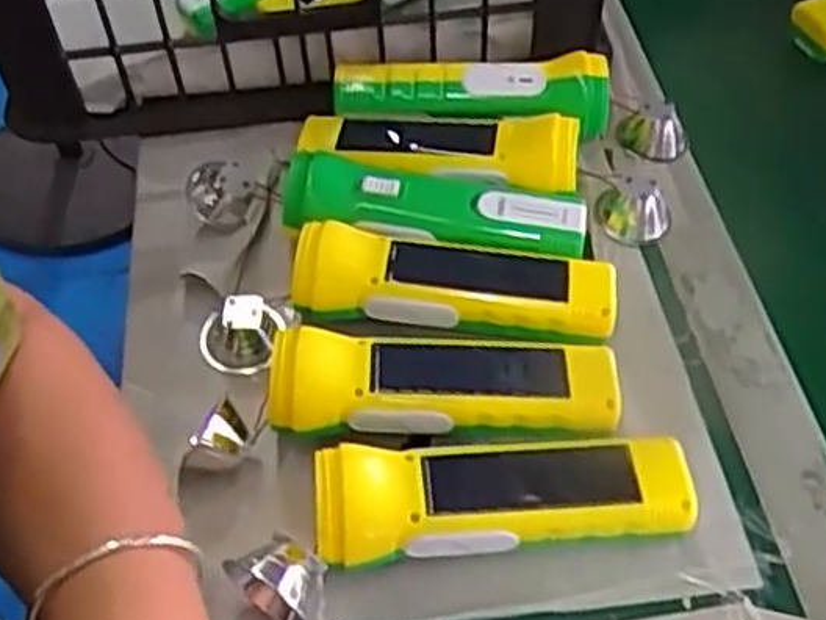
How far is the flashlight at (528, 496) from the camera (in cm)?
44.5
